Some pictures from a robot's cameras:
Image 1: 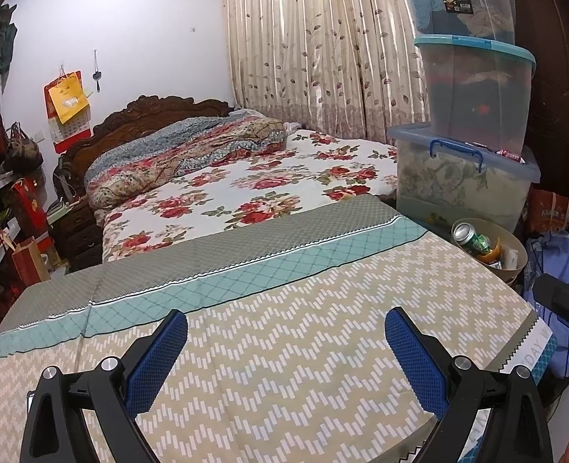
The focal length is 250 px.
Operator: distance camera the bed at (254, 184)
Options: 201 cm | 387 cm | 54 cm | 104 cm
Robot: 104 cm
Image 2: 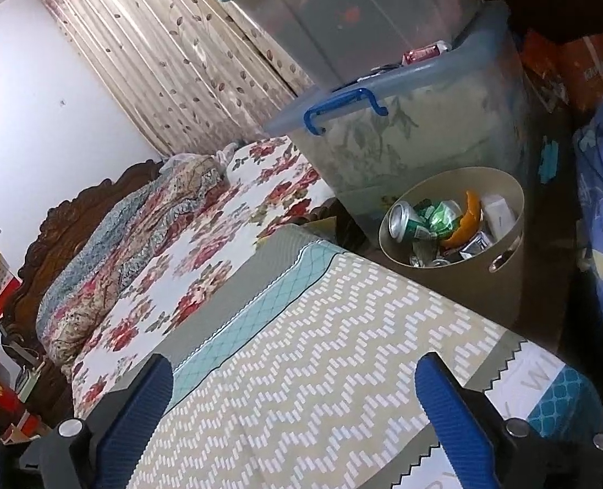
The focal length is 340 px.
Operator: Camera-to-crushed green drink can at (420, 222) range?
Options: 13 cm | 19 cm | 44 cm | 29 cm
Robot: 44 cm
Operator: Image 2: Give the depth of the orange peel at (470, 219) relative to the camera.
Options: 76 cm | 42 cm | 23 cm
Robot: 42 cm
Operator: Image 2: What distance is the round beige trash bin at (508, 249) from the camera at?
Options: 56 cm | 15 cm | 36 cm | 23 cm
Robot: 36 cm
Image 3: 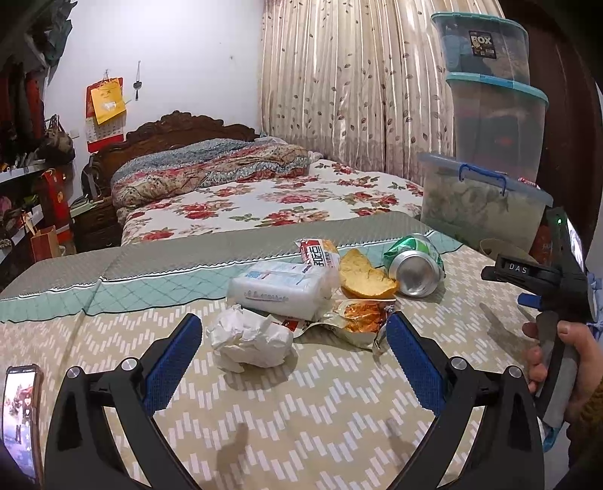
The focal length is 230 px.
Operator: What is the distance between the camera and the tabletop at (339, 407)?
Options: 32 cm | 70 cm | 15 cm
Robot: 15 cm
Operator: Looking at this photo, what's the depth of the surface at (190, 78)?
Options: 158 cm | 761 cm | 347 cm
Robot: 158 cm
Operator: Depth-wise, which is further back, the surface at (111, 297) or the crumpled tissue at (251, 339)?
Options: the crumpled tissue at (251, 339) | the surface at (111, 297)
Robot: the surface at (111, 297)
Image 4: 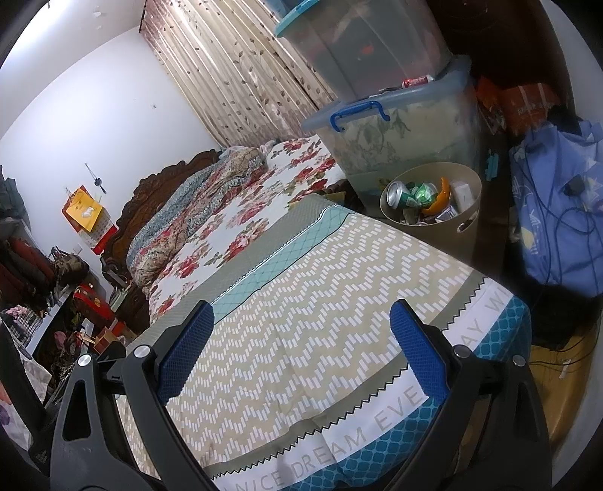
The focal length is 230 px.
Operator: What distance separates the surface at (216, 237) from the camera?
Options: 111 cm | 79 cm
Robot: 111 cm
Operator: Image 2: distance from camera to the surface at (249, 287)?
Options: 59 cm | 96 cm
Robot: 59 cm
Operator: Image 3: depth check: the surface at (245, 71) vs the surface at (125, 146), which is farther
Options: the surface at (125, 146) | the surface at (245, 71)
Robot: the surface at (245, 71)
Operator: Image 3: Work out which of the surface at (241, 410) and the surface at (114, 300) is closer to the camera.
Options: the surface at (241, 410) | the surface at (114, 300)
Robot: the surface at (241, 410)
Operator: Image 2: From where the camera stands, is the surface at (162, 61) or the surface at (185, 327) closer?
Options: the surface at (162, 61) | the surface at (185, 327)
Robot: the surface at (185, 327)
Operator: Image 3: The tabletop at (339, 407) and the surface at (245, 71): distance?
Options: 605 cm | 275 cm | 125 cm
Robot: 275 cm
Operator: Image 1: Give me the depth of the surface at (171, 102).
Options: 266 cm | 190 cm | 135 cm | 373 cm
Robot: 190 cm
